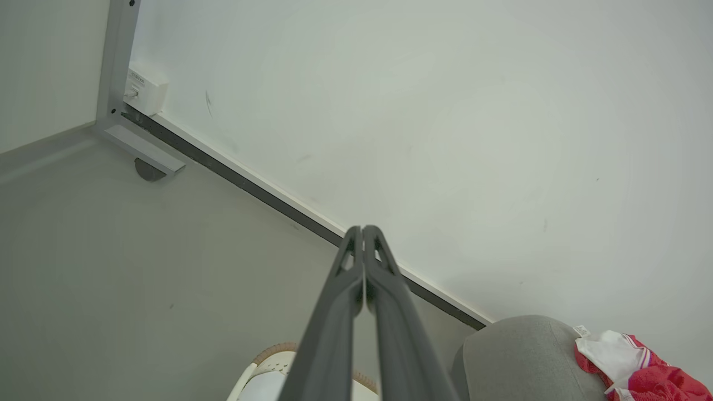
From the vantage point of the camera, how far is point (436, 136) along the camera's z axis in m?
0.634

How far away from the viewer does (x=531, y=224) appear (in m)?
0.727

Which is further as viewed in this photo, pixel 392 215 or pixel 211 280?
pixel 392 215

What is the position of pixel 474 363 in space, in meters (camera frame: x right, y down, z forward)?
(0.280, 0.361, 0.638)

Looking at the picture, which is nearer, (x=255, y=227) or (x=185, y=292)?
(x=185, y=292)

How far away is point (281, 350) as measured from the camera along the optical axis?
1.277 ft

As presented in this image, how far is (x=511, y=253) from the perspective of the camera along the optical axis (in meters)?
0.786

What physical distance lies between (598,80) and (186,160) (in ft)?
3.200

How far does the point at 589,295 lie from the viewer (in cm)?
83.5

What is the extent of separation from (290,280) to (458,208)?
1.559 ft

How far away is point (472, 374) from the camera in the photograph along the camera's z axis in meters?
0.625

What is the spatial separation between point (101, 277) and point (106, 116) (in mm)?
328

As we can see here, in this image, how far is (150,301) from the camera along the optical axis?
18.31 inches

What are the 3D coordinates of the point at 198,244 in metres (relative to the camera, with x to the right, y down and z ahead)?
(-0.352, 0.070, 0.592)

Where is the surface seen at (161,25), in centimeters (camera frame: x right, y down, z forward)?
(-43.3, -41.3, 57.0)

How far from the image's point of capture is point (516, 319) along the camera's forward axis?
0.638 meters

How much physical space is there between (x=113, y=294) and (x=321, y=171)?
49.0cm

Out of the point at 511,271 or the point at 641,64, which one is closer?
the point at 641,64

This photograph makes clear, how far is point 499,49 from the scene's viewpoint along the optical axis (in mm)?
527

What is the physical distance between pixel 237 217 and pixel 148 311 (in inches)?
11.75

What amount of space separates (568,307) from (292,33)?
112.6 cm
